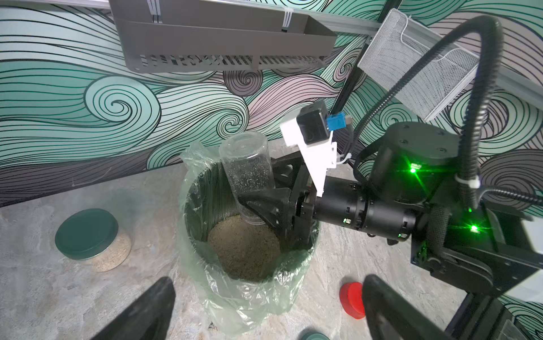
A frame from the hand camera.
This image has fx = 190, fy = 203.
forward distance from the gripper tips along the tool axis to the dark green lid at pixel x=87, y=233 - 19.2 centimeters
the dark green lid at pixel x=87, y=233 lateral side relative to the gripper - left
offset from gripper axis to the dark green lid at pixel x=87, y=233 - left 31.7 centimeters; down 14.9 centimeters
